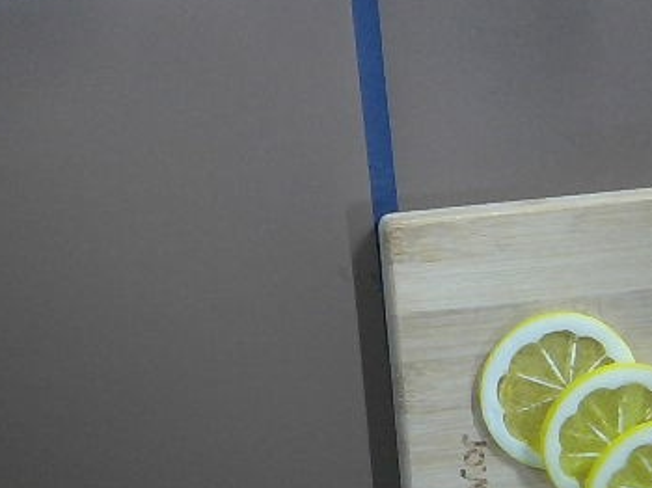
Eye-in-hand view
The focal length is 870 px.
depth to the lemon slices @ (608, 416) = 33.1 centimetres.
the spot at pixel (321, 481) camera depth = 35.1 centimetres.
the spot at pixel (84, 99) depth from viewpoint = 32.6 centimetres.
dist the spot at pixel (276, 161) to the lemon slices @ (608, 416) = 15.5 centimetres.
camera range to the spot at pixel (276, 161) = 33.3 centimetres.
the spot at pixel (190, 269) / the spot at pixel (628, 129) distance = 17.7 centimetres.
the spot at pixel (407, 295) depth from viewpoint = 32.9 centimetres.
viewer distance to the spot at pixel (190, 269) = 33.7 centimetres.
